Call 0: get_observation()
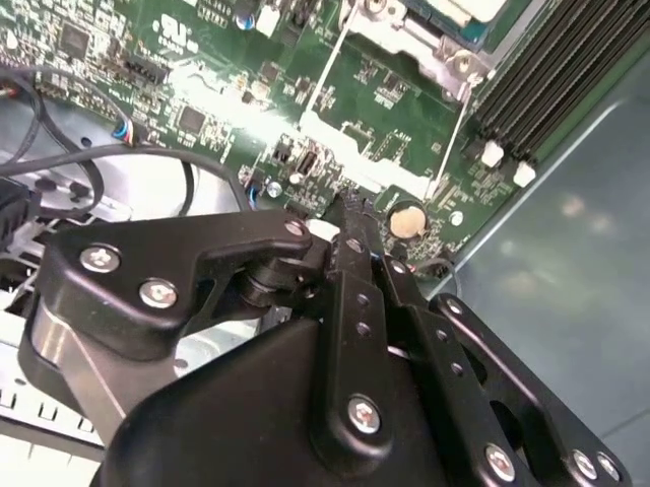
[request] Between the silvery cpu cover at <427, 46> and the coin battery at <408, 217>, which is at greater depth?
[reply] The coin battery.
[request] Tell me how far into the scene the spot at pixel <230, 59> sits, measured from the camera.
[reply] 181 millimeters.
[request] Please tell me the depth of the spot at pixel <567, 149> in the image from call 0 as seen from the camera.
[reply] 194 millimeters.
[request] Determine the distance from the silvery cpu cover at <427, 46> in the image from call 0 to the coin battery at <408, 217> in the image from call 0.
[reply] 84 millimeters.
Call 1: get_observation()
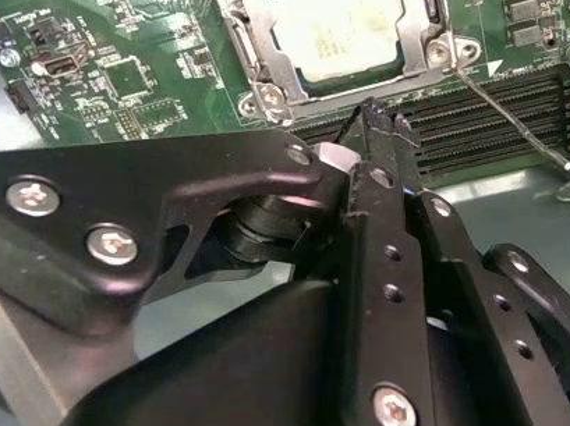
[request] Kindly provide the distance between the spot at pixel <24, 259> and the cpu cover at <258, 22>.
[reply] 160 millimeters.
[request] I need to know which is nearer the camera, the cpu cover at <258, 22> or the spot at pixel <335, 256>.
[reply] The spot at pixel <335, 256>.
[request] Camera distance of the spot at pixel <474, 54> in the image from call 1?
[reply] 210 millimeters.
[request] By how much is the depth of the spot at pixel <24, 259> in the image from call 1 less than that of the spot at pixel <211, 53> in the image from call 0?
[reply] 111 millimeters.
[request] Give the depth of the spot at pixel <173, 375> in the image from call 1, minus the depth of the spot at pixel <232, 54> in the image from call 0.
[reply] -115 millimeters.
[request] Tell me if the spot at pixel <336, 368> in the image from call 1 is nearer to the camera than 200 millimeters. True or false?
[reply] True.
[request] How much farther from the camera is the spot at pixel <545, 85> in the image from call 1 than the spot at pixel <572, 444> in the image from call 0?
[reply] 130 millimeters.
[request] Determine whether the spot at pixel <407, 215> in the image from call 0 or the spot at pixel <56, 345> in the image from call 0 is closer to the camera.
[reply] The spot at pixel <56, 345> in the image from call 0.
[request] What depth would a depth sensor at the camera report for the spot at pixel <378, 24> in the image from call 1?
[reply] 201 millimeters.
